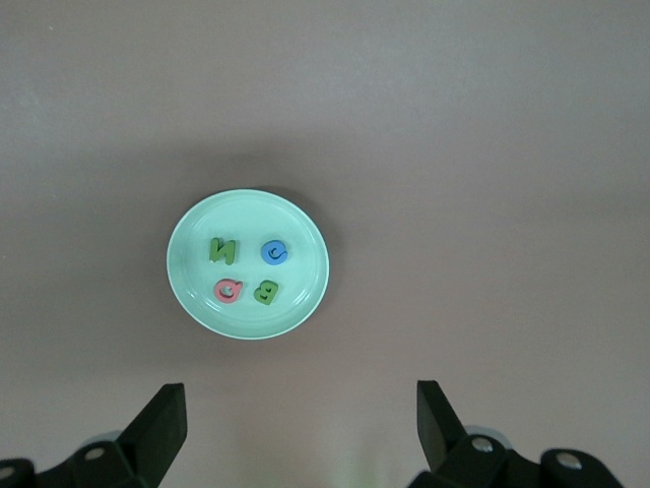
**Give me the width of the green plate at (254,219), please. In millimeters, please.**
197 millimeters

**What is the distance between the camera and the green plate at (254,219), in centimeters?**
Looks like 48.6 centimeters.

